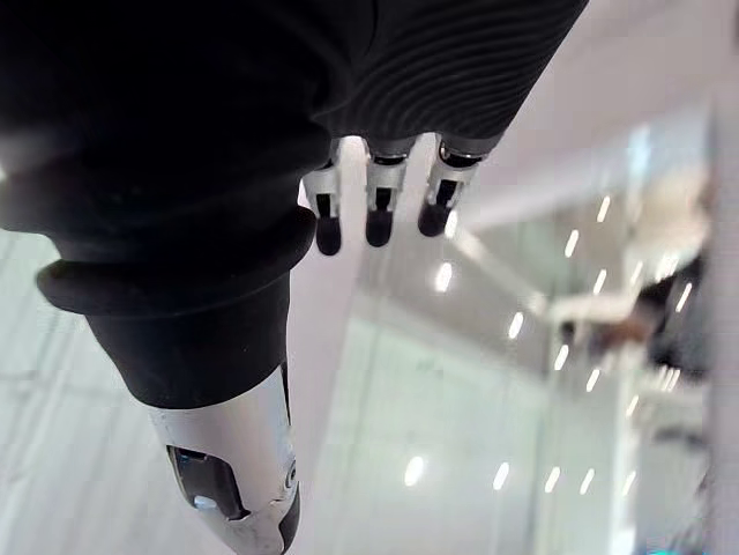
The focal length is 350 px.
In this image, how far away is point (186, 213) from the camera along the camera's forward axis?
1.86 inches

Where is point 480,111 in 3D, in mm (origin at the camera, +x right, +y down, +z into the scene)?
(29, -42, 83)

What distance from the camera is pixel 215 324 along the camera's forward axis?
0.201ft

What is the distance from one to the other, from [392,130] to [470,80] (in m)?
0.019

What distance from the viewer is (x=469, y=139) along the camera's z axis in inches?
3.70

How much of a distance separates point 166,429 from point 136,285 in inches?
1.35

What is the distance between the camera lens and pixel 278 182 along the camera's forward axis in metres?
0.057

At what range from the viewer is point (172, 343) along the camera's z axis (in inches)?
2.39

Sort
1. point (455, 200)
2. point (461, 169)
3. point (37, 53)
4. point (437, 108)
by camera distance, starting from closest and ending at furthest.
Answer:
point (37, 53)
point (437, 108)
point (461, 169)
point (455, 200)

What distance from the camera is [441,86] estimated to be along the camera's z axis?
74 millimetres

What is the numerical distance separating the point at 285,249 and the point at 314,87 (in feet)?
0.091

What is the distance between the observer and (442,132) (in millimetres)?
89

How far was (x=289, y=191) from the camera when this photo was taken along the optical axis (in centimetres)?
6.2

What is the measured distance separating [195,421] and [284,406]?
2.5cm

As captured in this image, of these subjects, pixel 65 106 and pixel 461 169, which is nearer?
pixel 65 106

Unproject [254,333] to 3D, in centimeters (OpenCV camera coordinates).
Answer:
(-2.0, 0.8, 6.7)

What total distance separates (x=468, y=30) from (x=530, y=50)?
1.7 cm

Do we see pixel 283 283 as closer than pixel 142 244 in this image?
No

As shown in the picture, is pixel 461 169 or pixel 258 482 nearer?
pixel 258 482

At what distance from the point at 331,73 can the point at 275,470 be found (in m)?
0.088

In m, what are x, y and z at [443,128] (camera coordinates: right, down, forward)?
(0.021, -0.040, 0.087)

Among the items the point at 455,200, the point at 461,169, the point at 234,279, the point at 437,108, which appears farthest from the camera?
the point at 455,200

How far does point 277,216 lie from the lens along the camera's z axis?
6.4 cm
